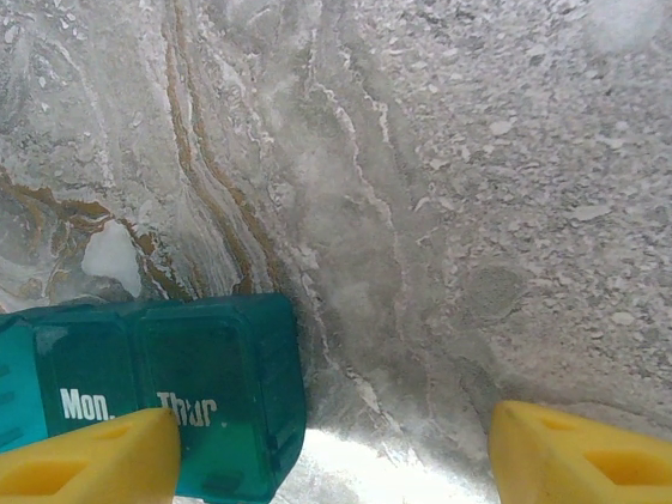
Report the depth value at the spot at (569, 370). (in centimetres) 9.1 centimetres.
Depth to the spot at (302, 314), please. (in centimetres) 10.9 centimetres.
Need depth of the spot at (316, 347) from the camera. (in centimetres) 10.8 centimetres.
